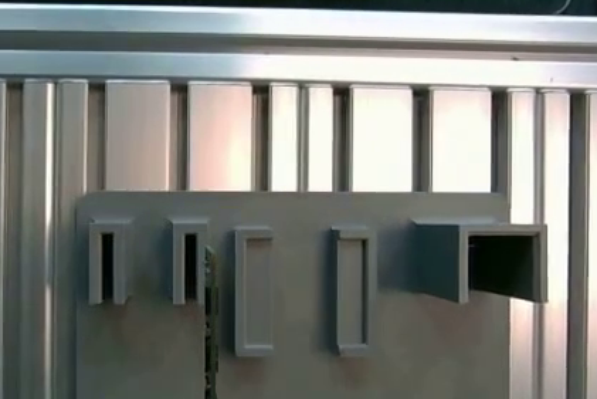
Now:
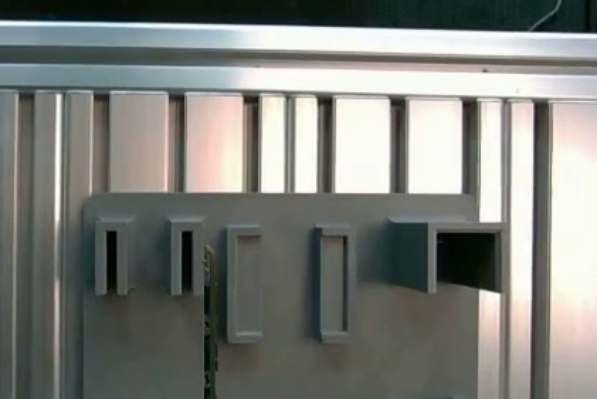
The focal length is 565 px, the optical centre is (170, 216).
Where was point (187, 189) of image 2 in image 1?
[191, 187]
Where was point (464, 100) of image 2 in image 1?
[493, 90]
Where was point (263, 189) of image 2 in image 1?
[273, 187]
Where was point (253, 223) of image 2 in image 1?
[263, 225]
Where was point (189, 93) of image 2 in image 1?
[193, 82]
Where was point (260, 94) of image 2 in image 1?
[270, 83]
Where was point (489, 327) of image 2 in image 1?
[521, 340]
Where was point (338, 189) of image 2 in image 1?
[355, 187]
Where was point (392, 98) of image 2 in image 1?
[414, 88]
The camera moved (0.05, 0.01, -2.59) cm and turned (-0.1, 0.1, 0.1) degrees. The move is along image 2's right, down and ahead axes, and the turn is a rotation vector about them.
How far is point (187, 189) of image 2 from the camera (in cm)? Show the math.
In image 1: (191, 187)
Lens distortion: small
With the camera's turn undone = (191, 187) rotated by (0.1, -0.1, -0.1) degrees = (190, 186)
Disparity in x = 190 - 187 = 3 px, too small to triangulate
Depth ≈ 29.6 cm
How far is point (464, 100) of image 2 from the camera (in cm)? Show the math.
In image 1: (493, 90)
Lens distortion: small
With the camera's turn undone = (493, 90) rotated by (0.1, -0.1, -0.1) degrees = (492, 89)
Disparity in x = 492 - 464 = 28 px
Pixels from centre = 492 - 170 = 322 px
Depth = (focal length * move right - pixels from centre * move ahead) / disparity = (565 * 0.05 - 322 * (-2.59)) / 28 = (28.25 - (-833.98)) / 28 = 862.23 / 28 = 30.8 cm
